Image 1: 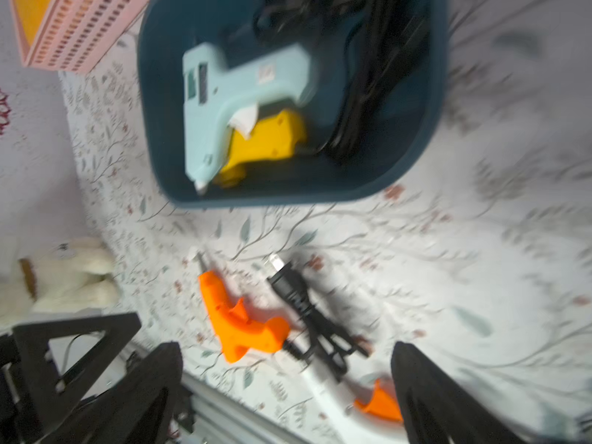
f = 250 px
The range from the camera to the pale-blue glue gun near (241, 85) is 0.18m.
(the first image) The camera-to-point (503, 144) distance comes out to 0.15m.
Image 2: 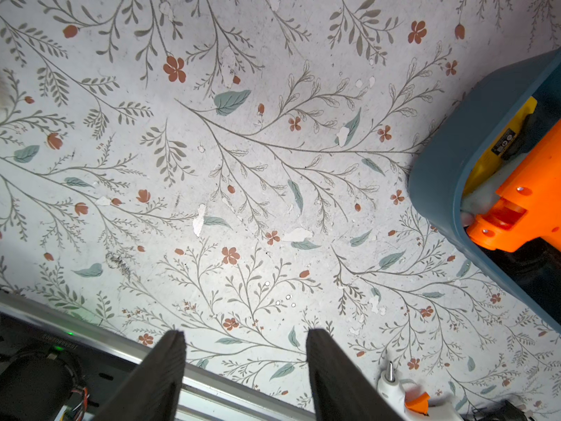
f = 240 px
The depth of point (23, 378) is 0.19m.
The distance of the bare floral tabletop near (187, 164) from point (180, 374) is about 0.16m.
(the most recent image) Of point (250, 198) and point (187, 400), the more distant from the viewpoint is point (187, 400).
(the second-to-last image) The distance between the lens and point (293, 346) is 0.24m.
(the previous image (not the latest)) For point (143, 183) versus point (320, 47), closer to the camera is point (320, 47).
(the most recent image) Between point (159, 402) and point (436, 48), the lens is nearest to point (159, 402).
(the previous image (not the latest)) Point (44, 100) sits 0.55m from the camera.
